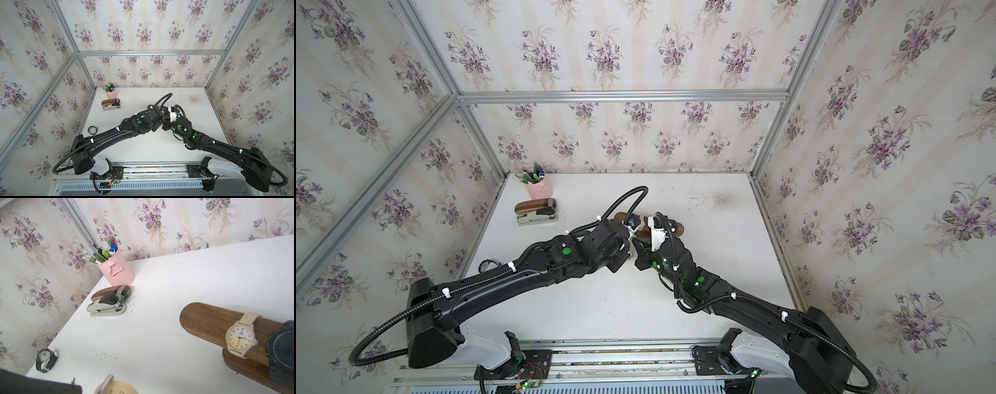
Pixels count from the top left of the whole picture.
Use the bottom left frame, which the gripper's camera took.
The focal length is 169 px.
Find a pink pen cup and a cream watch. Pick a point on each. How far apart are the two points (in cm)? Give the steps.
Pink pen cup: at (117, 272), depth ≈ 55.8 cm
Cream watch: at (241, 337), depth ≈ 20.9 cm
Gap in the image plane ≈ 25.3 cm
Depth gap = 55.8 − 20.9 = 34.9 cm
Total distance = √(gap in the image plane² + depth gap²) = √(25.3² + 34.9²) = 43.1 cm
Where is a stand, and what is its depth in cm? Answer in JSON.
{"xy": [203, 319], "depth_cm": 25.9}
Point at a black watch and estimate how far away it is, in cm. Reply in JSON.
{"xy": [45, 359], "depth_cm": 52.5}
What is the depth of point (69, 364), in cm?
49.6
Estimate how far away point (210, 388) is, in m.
0.28
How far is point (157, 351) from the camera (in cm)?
37.1
